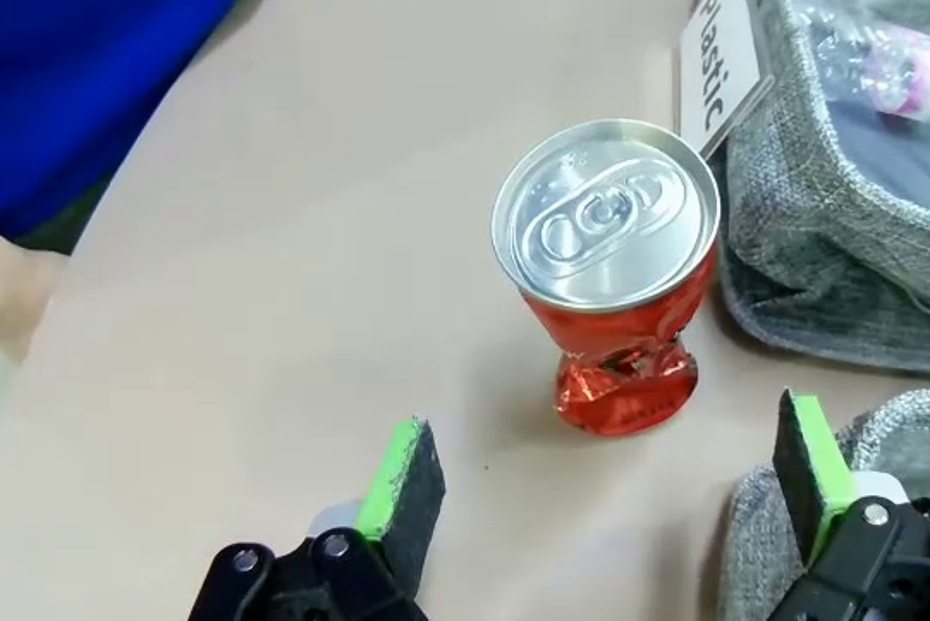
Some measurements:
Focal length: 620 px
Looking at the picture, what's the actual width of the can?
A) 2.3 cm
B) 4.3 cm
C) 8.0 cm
B)
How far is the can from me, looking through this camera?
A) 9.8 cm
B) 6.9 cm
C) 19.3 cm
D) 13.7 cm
D)
